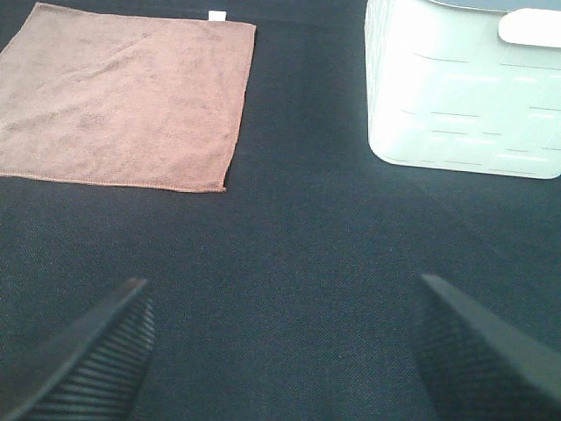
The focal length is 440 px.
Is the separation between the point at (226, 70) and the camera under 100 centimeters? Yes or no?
Yes
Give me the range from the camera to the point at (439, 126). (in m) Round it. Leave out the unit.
0.41
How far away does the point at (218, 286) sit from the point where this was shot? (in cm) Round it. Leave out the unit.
37
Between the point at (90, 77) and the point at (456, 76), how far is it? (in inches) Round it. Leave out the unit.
16
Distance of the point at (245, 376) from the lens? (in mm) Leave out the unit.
328
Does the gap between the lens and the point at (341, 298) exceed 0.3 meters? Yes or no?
Yes
